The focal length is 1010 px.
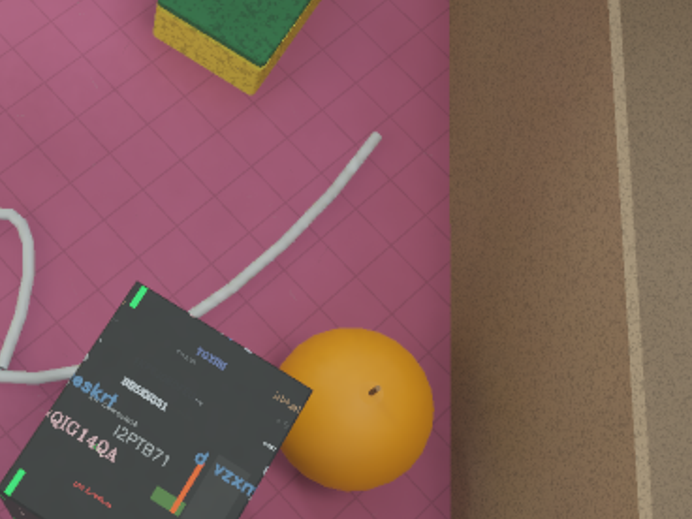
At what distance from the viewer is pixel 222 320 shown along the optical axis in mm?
506

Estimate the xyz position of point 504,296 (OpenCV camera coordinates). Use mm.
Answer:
(70, 17, 472)

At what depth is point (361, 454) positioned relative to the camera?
0.438 metres

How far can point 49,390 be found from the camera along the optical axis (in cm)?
47.1

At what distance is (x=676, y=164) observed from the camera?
1.972ft

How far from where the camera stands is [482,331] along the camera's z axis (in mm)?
493

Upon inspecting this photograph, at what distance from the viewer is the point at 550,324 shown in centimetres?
42.4

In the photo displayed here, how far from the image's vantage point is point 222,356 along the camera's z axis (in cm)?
30.5

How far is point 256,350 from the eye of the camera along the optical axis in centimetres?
50.5

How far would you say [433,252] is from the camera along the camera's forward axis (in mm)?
548
